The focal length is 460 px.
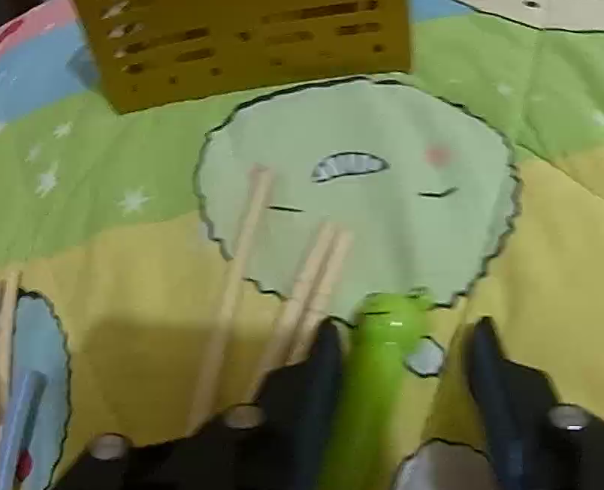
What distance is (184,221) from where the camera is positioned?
16.0 cm

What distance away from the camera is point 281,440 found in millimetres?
79

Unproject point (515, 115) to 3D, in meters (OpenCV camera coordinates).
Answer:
(0.081, -0.050, 0.159)

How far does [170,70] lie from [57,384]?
0.142 meters

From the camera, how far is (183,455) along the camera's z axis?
0.074m

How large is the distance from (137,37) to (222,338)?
5.54 inches

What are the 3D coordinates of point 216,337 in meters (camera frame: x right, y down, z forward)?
(-0.025, 0.027, 0.132)

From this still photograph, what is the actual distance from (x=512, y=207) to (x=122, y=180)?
150 millimetres

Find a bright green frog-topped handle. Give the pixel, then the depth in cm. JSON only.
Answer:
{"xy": [379, 379], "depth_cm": 11.3}

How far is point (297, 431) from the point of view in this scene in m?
0.080

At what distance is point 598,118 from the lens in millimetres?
146

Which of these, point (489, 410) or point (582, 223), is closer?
point (489, 410)

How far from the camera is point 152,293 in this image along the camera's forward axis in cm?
14.6

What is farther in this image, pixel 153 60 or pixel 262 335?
pixel 153 60

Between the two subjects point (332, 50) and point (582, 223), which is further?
point (332, 50)

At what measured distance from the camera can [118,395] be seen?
12.8cm

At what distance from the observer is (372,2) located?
17.1 centimetres

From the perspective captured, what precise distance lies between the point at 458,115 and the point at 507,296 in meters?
0.080

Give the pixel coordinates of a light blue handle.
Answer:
(15,438)
